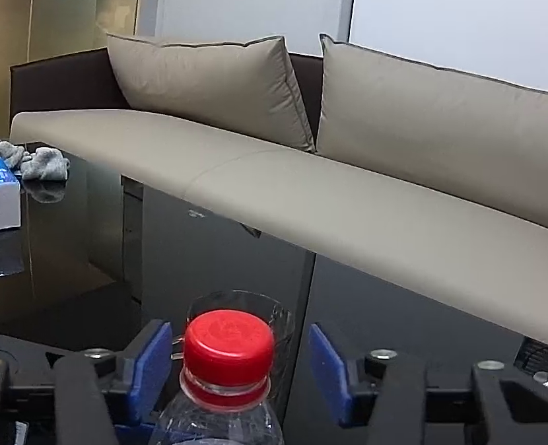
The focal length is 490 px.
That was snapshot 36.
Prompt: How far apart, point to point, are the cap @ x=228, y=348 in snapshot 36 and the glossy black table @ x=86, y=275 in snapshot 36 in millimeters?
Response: 498

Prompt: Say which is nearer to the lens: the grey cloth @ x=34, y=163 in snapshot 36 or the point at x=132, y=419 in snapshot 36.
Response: point at x=132, y=419 in snapshot 36

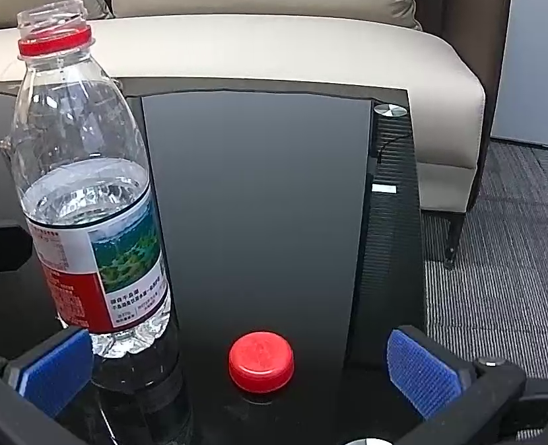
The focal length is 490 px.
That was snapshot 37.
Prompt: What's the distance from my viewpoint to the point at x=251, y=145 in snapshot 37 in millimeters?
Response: 490

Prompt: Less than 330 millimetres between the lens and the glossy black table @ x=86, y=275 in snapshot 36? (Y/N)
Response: N

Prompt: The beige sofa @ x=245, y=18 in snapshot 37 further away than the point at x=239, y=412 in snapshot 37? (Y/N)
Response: Y

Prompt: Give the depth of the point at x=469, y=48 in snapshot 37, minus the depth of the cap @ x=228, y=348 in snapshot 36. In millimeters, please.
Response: 832

